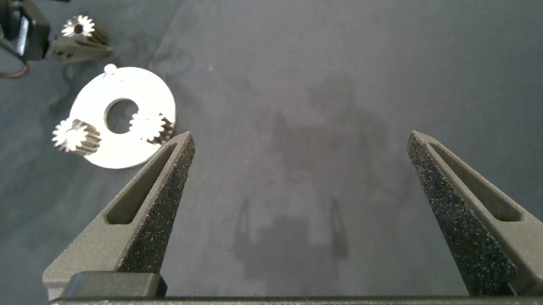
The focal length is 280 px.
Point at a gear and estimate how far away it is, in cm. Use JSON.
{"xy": [76, 139], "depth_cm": 33.2}
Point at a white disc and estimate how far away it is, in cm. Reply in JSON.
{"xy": [129, 83], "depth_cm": 36.8}
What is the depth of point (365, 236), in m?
0.327
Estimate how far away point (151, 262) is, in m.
0.083
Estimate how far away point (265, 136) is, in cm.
35.6
